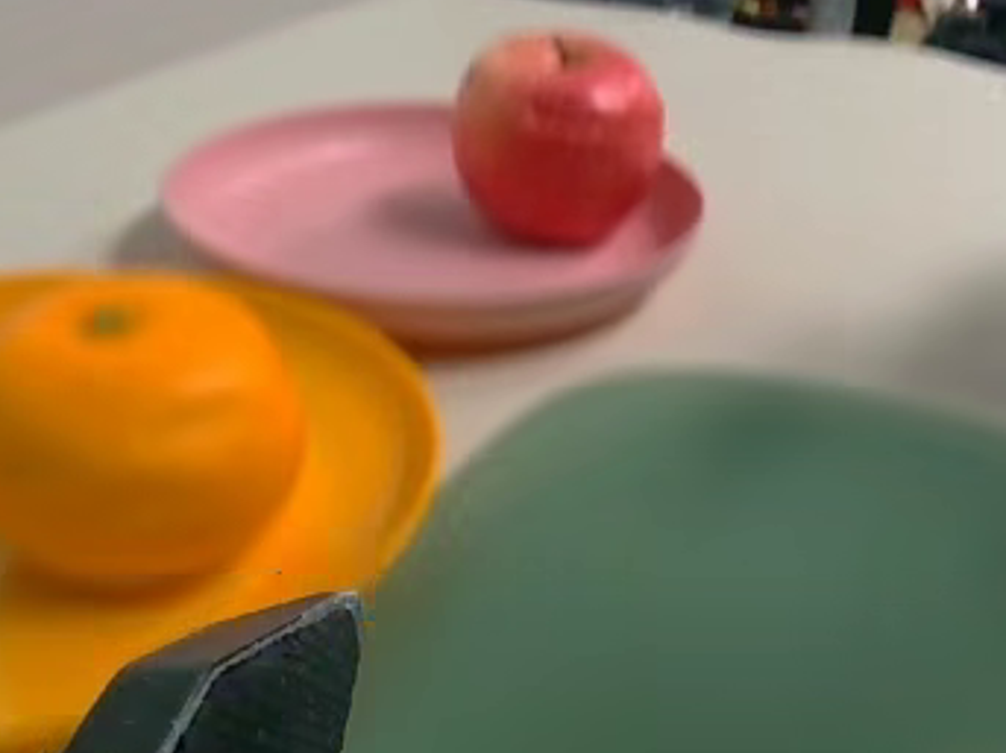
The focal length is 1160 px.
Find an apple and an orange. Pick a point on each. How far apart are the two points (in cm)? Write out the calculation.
Apple: pixel (555, 109), depth ≈ 38.6 cm
Orange: pixel (124, 417), depth ≈ 22.4 cm
Difference in the image plane ≈ 13.8 cm
Depth difference = 38.6 - 22.4 = 16.2 cm
Total distance = √(difference in the image plane² + depth difference²) = √(13.8² + 16.2²) = 21.3 cm
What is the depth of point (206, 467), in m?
0.23
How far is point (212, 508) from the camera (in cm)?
23.6
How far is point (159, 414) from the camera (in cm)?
22.6
